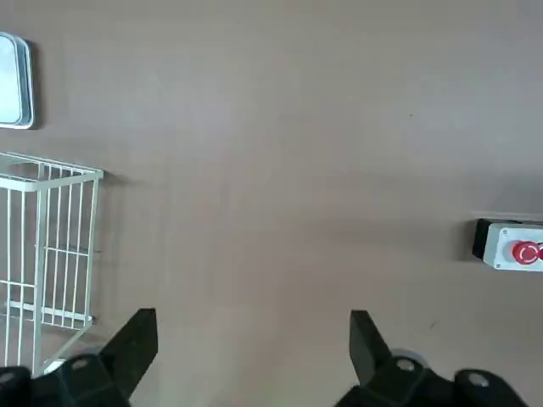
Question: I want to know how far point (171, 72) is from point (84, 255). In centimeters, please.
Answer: 37.6 centimeters

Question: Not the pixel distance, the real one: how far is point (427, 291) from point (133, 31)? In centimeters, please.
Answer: 69.4 centimeters

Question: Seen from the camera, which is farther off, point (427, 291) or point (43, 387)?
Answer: Point (427, 291)

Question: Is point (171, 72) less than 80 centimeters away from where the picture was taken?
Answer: Yes

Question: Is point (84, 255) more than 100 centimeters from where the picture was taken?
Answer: No

